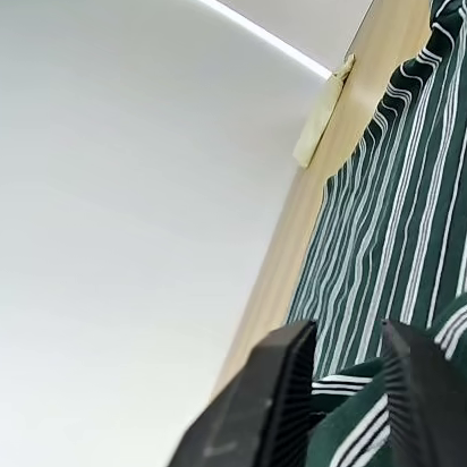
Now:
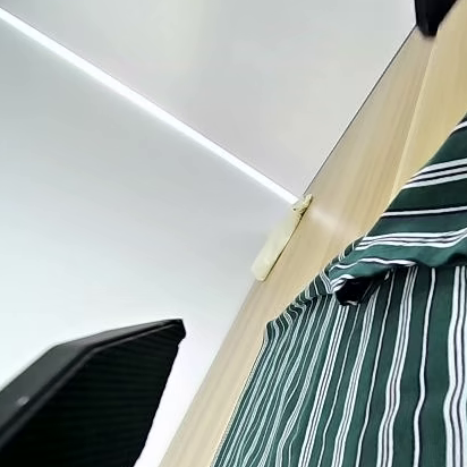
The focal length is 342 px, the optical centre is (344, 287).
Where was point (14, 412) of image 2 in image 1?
on the gripper
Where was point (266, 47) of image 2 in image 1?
out of view
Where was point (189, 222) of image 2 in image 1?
[224, 110]
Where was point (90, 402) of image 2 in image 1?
on the gripper
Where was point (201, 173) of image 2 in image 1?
[228, 52]
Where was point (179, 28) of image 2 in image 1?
out of view
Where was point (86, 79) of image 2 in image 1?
out of view
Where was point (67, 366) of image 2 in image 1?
on the gripper
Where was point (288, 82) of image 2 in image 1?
out of view
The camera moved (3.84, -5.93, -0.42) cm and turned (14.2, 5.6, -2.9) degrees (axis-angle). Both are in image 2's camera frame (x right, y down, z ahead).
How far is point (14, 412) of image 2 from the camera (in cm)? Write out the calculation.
Same point in image 1: it moves with the camera, so can't triangulate
Depth by eye ≈ 4.9 cm
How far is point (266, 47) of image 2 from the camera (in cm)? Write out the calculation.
Same point in image 1: out of view, so can't triangulate
Depth by eye ≈ 72.0 cm
